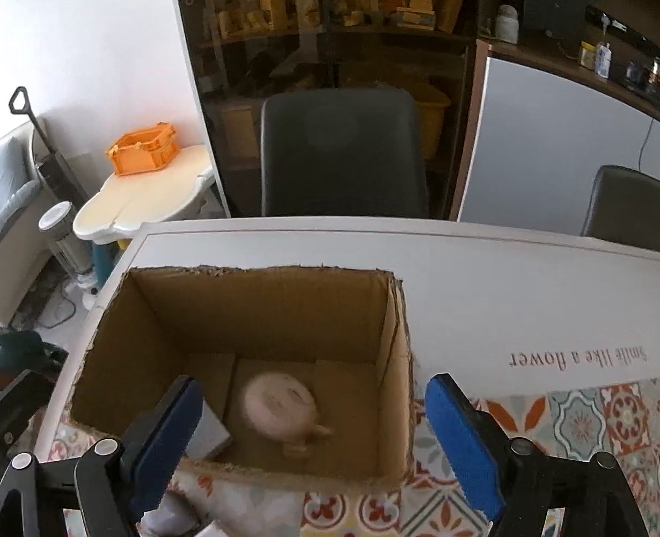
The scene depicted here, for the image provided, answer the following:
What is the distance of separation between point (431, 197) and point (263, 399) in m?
1.090

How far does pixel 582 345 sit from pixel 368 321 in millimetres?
322

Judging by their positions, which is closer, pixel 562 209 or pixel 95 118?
pixel 562 209

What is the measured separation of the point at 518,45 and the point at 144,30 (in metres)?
1.389

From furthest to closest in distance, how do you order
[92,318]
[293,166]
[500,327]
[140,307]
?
[293,166] > [92,318] > [500,327] > [140,307]

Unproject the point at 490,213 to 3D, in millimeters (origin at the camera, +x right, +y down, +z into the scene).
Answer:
(525, -185, 984)

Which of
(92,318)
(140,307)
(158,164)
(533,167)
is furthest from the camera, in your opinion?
(158,164)

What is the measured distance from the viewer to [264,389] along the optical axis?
28.6 cm

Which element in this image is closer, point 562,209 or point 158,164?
point 562,209

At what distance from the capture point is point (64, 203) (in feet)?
3.551

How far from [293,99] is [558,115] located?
0.729 metres

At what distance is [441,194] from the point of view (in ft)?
3.863

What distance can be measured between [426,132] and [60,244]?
153.1 centimetres

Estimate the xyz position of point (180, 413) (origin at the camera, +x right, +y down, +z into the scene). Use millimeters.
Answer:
(-46, 44, 87)

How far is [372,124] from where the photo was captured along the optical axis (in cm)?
70.8

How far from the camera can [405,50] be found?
0.844 metres

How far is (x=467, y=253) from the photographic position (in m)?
0.464

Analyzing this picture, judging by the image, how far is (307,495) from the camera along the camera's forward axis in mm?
253

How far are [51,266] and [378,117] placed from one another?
1.991 m

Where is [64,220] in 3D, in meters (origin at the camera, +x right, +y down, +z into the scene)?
(-1.092, -0.223, 1.039)

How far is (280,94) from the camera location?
69.1 cm

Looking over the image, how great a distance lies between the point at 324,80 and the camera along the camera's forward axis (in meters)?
0.928

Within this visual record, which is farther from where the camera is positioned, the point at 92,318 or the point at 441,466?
the point at 92,318
